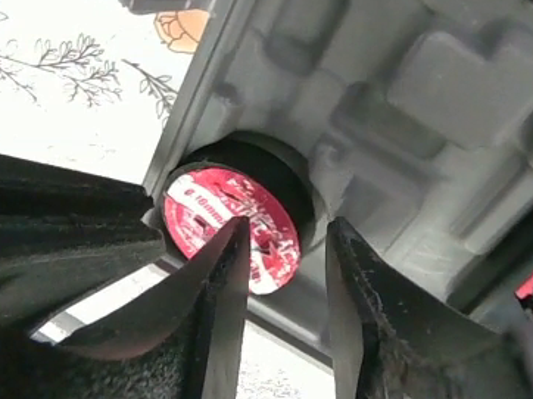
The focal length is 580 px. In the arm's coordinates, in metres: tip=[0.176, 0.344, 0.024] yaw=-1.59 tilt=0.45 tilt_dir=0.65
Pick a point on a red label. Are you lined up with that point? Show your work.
Red label: at (203, 199)
Spot straight below the gripper: (286, 230)
Error right in the picture ~ -0.020 m
Error up in the picture ~ 0.009 m
Picture right, in the arm's axes = (cos(yaw), sin(yaw)) = (cos(-1.59), sin(-1.59)) = (-0.019, -1.000)
Picture up, in the arm's axes = (-sin(yaw), cos(yaw)) = (1.000, -0.019)
Move = error right * picture right + error up * picture up = -0.020 * (-0.019, -1.000) + 0.009 * (1.000, -0.019) = (0.009, 0.020) m
Target = tip + move = (0.176, 0.344) + (0.009, 0.020) = (0.185, 0.364) m
Length of the move = sqrt(0.009**2 + 0.020**2) = 0.022 m
Lined up (within 0.02 m)? 0.022 >= 0.02, so no
